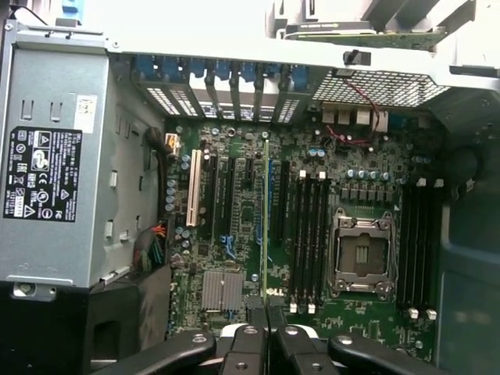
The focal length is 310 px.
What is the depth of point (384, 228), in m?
0.349
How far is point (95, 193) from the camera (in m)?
0.212
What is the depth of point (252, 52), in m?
0.210
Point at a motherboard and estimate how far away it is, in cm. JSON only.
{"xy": [315, 215], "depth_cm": 35.4}
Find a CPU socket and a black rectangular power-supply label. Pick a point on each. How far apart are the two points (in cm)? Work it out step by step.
CPU socket: at (362, 257), depth ≈ 35.2 cm
Black rectangular power-supply label: at (42, 177), depth ≈ 21.0 cm
Offset in the image plane ≈ 28.6 cm
Depth offset = 35.2 - 21.0 = 14.2 cm
Distance = √(offset in the image plane² + depth offset²) = √(28.6² + 14.2²) = 31.9 cm
